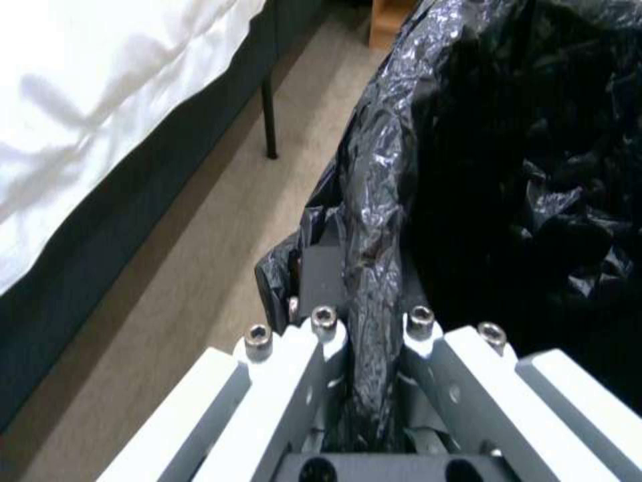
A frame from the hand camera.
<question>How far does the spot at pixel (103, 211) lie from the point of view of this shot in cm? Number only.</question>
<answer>33.5</answer>
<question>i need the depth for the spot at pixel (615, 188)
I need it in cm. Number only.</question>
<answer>16.8</answer>
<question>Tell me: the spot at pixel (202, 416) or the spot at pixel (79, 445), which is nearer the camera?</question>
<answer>spot at pixel (202, 416)</answer>
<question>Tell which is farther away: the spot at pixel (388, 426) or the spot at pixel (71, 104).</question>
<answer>spot at pixel (71, 104)</answer>
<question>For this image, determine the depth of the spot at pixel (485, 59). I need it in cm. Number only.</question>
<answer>14.4</answer>
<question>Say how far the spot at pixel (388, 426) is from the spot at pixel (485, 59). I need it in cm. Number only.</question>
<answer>12.5</answer>
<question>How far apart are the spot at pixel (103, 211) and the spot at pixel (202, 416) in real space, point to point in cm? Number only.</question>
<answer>33.4</answer>
